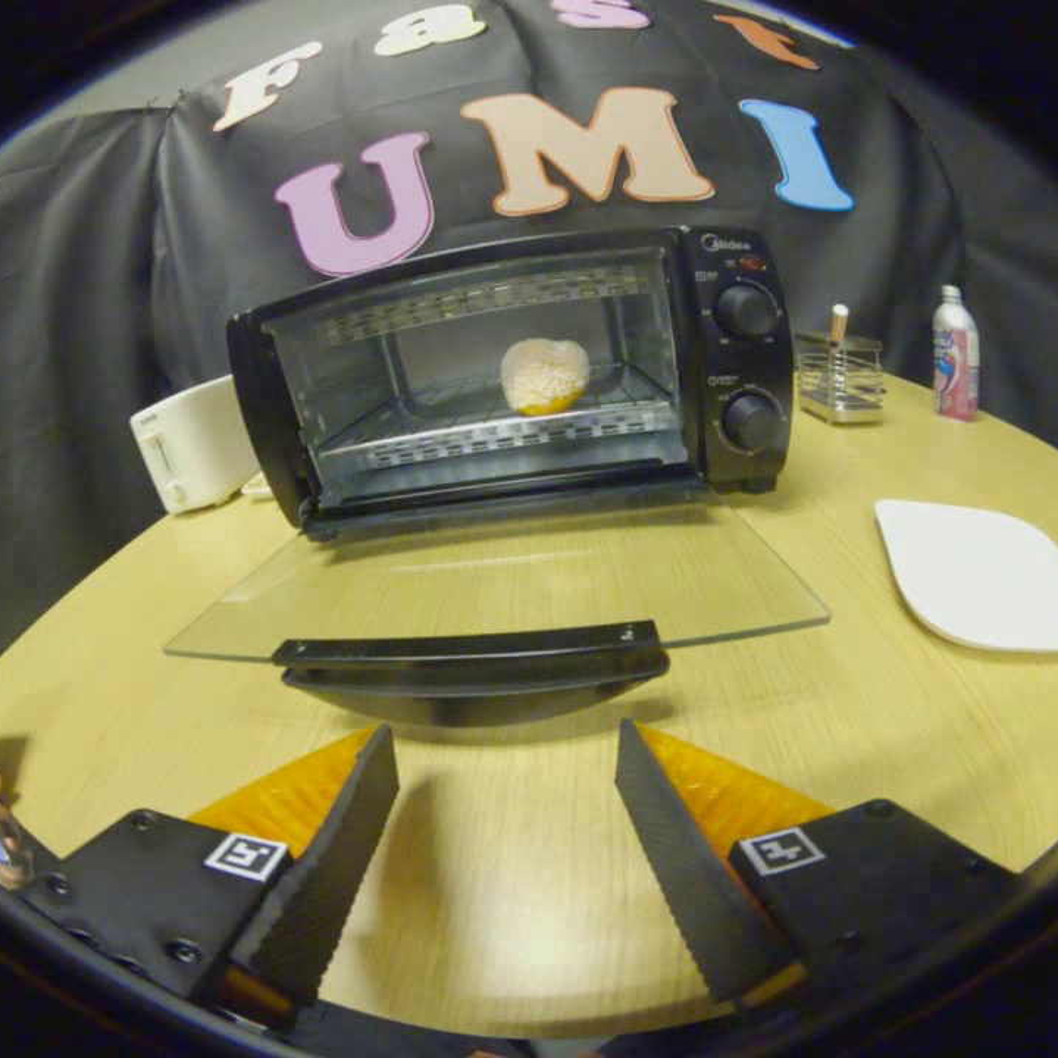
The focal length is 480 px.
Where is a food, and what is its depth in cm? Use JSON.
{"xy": [542, 365], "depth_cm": 27.2}
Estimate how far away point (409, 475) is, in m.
0.34
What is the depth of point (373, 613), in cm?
26.3
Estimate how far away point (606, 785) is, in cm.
14.9
